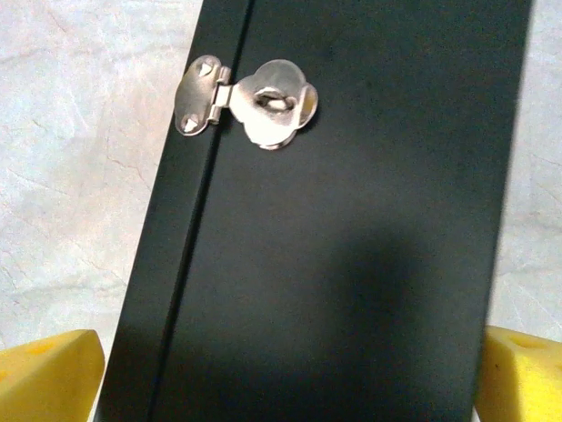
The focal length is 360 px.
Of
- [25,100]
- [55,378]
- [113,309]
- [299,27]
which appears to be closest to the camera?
[55,378]

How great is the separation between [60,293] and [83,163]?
0.391 feet

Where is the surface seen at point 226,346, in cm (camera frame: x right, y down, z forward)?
(-1.3, 3.3, 8.6)

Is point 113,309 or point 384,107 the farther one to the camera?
point 113,309

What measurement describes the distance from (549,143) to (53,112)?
0.42m

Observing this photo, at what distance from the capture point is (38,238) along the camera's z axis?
325 mm

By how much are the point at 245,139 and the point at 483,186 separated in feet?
0.19

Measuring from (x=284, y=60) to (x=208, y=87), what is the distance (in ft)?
0.07

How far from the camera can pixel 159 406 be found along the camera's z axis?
8.7cm

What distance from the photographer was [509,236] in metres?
0.23

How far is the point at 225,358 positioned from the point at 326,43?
8.3 centimetres

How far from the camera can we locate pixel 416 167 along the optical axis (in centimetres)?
8.3

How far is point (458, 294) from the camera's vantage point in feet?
0.25

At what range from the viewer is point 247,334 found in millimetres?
85

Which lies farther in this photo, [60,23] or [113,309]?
[60,23]

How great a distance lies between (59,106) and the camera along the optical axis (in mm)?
347

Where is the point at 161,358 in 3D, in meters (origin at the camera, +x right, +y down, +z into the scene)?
(-0.030, 0.037, 0.088)

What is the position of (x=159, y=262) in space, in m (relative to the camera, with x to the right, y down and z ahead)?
(-0.031, 0.013, 0.092)

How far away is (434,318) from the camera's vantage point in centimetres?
7.7

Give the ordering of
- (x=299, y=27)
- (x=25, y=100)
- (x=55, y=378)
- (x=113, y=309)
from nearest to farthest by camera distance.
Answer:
(x=55, y=378) < (x=299, y=27) < (x=113, y=309) < (x=25, y=100)

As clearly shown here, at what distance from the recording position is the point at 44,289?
0.31m

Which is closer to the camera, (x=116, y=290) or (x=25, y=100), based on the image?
(x=116, y=290)

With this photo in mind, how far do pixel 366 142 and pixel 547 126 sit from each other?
222mm
